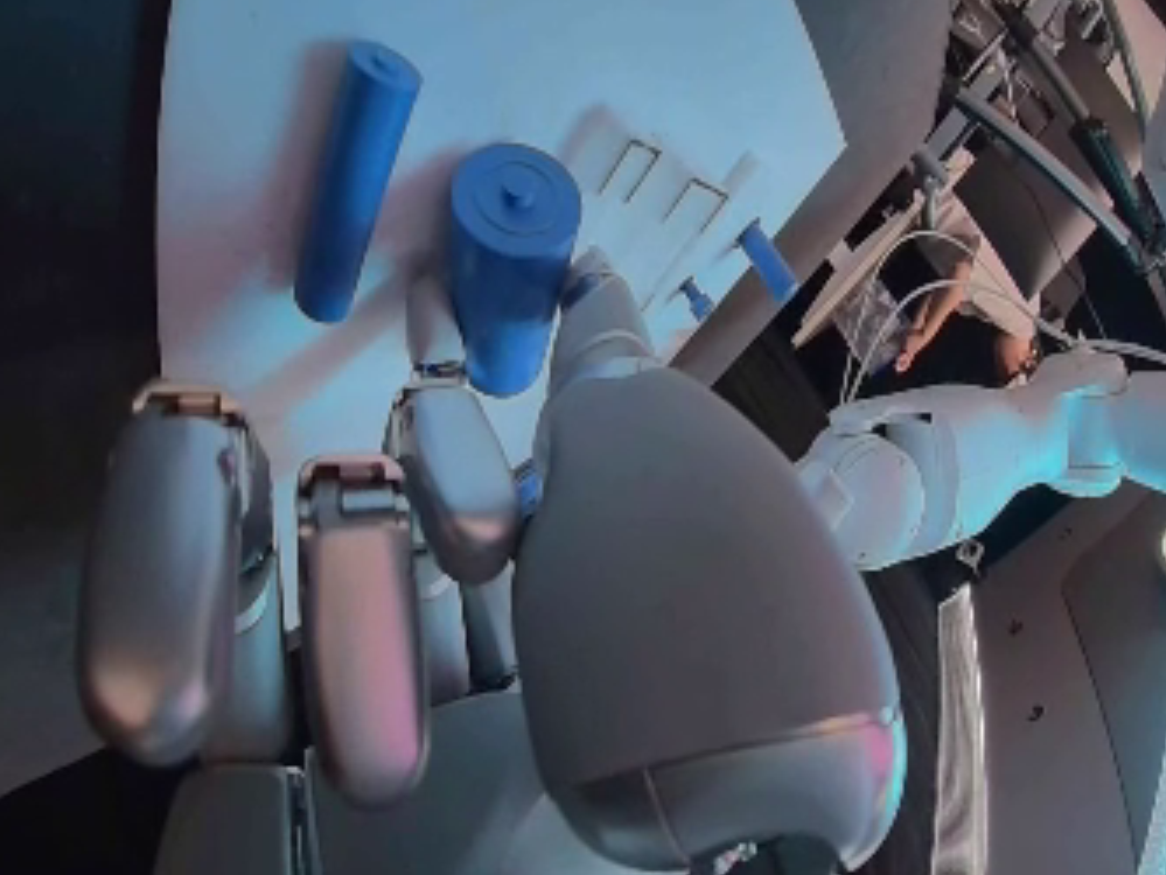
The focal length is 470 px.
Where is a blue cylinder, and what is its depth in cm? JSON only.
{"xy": [379, 89], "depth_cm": 7.0}
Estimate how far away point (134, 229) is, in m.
0.070
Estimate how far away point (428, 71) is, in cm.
8.8
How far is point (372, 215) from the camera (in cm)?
8.9
